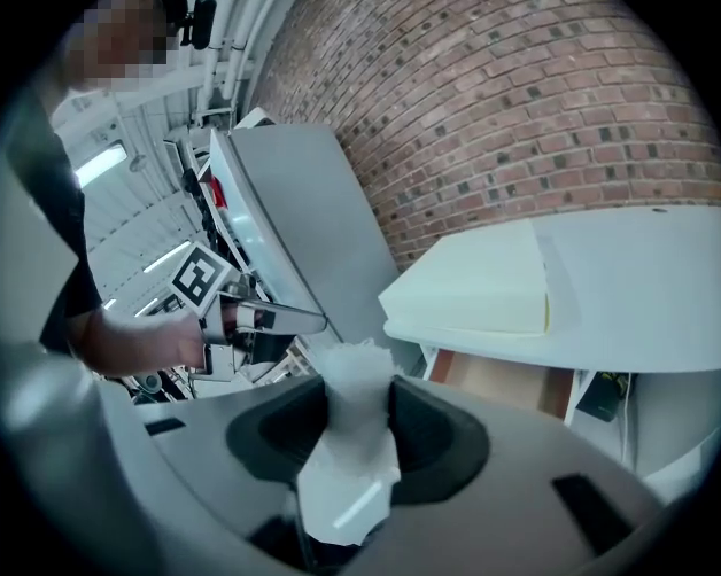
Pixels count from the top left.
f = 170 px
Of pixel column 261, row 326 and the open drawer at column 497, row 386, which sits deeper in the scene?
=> The open drawer at column 497, row 386.
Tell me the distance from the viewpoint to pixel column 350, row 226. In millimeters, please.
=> Approximately 748 millimeters.
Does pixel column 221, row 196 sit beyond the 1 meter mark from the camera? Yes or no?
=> No.
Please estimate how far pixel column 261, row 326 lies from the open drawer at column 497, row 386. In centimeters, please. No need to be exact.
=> Approximately 48 centimeters.
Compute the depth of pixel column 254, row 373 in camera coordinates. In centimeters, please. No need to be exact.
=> Approximately 99 centimeters.
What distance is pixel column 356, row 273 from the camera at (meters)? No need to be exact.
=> Approximately 0.76 meters.
